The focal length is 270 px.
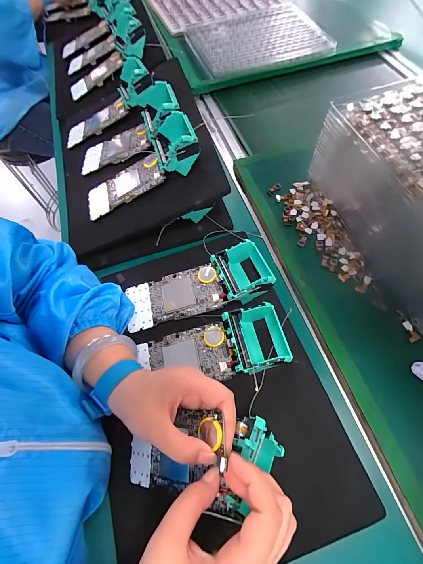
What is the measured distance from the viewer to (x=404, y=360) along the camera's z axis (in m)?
0.294

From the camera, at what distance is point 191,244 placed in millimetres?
401

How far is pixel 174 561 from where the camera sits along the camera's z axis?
0.155 m

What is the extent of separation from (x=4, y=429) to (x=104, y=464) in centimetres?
8.7

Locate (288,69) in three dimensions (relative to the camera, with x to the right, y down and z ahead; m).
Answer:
(0.171, -0.474, 0.597)

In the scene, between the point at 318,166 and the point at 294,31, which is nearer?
the point at 318,166

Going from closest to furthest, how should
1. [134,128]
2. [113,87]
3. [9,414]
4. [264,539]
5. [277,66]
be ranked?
[264,539], [9,414], [134,128], [113,87], [277,66]

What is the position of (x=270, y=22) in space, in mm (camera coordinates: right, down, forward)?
(146, -645, 664)

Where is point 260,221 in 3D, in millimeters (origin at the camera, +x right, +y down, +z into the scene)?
(75, -93, 415)

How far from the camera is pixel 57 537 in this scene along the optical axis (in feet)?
0.660

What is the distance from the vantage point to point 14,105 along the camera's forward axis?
84.1 cm

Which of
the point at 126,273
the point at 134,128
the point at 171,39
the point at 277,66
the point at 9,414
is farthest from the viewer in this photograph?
the point at 171,39

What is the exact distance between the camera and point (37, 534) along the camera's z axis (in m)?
0.198

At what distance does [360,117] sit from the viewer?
317 millimetres

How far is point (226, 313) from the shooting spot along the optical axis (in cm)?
30.9

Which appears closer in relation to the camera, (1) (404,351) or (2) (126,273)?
(1) (404,351)

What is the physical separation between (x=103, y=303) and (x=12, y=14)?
0.879m

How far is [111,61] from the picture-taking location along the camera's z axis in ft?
1.813

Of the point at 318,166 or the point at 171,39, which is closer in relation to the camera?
the point at 318,166

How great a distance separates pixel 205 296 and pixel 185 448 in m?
0.174

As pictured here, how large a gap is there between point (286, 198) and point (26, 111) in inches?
37.53

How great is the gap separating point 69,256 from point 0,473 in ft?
0.783

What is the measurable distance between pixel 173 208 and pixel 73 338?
8.01 inches
